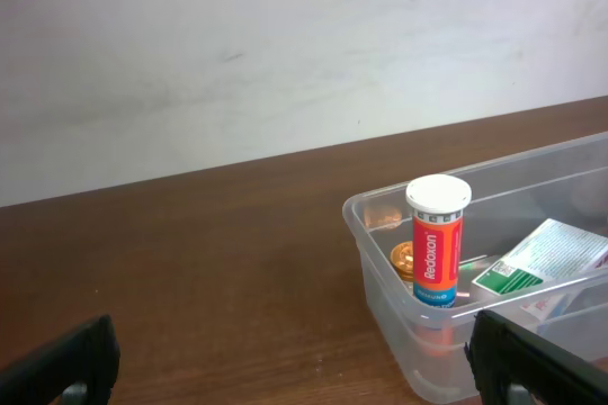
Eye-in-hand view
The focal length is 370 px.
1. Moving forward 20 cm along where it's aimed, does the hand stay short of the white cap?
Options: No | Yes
No
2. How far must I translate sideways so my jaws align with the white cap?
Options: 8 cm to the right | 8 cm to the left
8 cm to the right
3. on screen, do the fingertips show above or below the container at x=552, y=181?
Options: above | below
below
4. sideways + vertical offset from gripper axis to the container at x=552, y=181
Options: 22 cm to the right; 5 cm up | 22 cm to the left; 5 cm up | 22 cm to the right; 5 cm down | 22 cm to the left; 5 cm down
22 cm to the right; 5 cm down
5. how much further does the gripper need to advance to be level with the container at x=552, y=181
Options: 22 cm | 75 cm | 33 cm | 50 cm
22 cm
